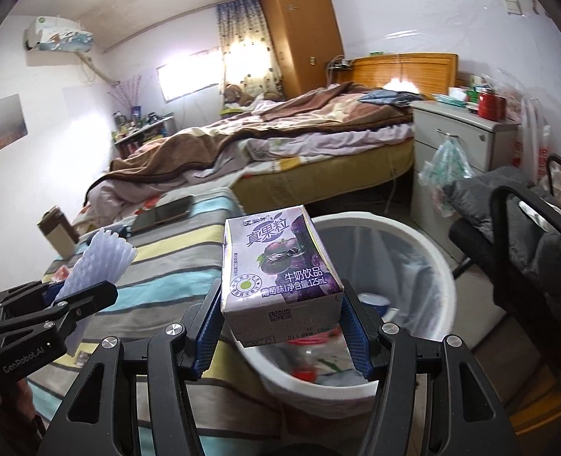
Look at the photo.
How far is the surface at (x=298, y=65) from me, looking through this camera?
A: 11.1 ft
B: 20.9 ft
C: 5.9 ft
C
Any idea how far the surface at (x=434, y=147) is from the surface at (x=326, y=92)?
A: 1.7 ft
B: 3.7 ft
B
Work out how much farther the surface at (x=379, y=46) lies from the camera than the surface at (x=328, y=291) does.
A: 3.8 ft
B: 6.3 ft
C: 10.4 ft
A
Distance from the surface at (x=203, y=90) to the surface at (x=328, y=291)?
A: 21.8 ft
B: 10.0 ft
B
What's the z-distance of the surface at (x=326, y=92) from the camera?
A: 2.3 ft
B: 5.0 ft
B
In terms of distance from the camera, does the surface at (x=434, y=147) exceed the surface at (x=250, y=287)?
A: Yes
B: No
A
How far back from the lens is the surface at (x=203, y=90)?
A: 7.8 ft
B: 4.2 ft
A
